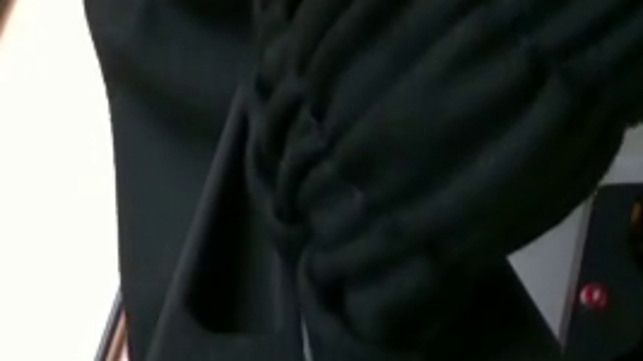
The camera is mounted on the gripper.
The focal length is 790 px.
Looking at this photo, is pixel (54, 87) farther from the camera than pixel (620, 244)?
=> yes
Can you tell how far pixel (90, 123) is from the camera? Reply in plain English.
=> Roughly 48.3 inches from the viewpoint.
how far is it pixel (8, 306) to pixel (620, 244)
Reply in plain English.
=> It's about 33.3 inches.
